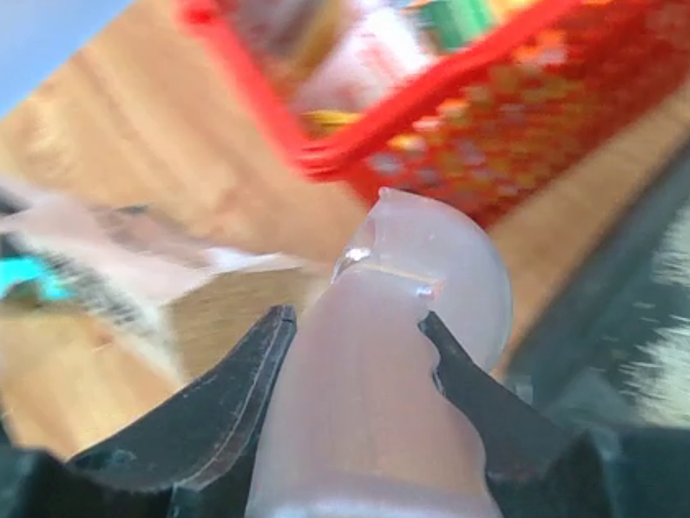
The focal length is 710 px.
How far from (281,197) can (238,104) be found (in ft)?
0.412

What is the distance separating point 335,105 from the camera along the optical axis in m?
0.499

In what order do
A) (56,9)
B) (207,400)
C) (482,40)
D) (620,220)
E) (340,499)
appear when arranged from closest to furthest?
(340,499) → (207,400) → (482,40) → (620,220) → (56,9)

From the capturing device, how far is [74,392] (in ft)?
2.060

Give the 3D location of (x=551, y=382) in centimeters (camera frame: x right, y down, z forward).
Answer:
(12.2, 7.3, 41.7)

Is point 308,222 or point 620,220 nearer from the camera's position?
point 620,220

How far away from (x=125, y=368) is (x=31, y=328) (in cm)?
12.3

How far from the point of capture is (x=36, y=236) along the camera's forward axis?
0.320 metres

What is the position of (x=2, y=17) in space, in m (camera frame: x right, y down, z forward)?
(-0.393, -0.278, 0.795)

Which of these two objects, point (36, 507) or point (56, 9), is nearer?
point (36, 507)

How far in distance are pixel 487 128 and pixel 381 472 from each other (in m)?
0.363

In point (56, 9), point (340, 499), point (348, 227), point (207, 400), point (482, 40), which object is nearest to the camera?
point (340, 499)

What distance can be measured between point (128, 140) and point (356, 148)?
1.518 feet

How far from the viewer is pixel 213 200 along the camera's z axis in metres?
0.659

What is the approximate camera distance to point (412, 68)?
456 mm

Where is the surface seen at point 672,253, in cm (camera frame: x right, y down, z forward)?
(23.0, -0.4, 49.1)

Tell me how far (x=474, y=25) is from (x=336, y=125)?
115 mm

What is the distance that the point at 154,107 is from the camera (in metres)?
0.735

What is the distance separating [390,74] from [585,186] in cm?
18.6

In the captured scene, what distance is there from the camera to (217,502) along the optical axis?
0.215 ft

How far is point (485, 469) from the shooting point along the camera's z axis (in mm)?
67

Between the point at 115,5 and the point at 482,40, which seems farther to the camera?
the point at 115,5

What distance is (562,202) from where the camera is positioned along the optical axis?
0.544 m
